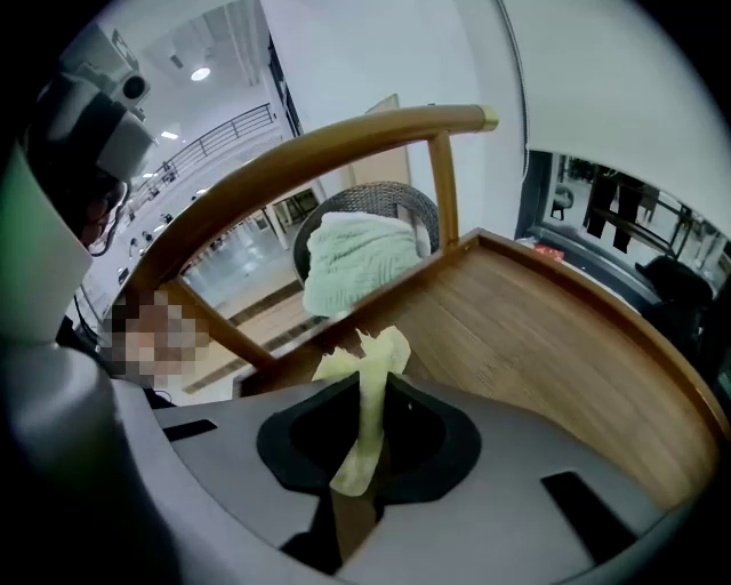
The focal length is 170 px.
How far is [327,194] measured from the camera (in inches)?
49.66

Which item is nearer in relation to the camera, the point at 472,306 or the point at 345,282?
the point at 472,306

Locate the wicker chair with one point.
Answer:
(400, 201)

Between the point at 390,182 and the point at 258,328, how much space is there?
1.194 meters

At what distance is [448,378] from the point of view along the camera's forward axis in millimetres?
99

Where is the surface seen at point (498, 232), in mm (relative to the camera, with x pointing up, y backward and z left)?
(202, -506, -439)

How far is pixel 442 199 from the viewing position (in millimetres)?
142

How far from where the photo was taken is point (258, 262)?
160.1 centimetres

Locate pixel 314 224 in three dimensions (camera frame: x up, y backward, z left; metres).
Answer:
(0.266, -0.651, 0.232)

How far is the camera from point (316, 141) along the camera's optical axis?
0.255ft

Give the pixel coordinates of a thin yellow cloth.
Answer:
[377,355]

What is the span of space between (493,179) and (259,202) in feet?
1.836

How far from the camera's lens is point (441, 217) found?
0.513 feet

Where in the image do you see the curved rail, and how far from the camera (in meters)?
(342,143), 0.082 meters

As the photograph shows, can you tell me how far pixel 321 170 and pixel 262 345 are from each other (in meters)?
1.169

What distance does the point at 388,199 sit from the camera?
64.5 centimetres

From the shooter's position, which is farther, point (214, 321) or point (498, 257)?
point (498, 257)

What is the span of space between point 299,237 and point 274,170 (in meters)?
0.613

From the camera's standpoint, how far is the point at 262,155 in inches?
2.82

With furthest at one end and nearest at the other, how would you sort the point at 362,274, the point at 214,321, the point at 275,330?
the point at 275,330, the point at 362,274, the point at 214,321
